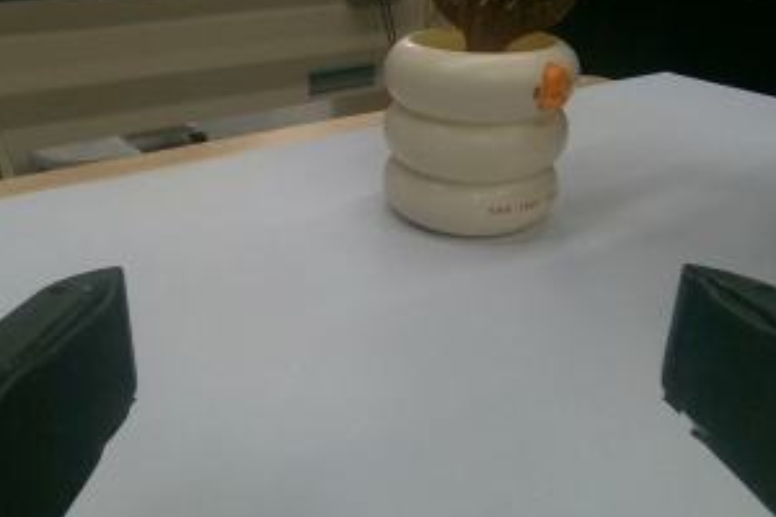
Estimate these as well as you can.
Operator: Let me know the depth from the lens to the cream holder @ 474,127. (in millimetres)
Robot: Relative to the camera, the cream holder @ 474,127 sits at a depth of 279 mm.
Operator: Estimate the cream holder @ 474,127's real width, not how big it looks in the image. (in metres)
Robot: To fit around the cream holder @ 474,127, the fingers should spread 0.094 m.
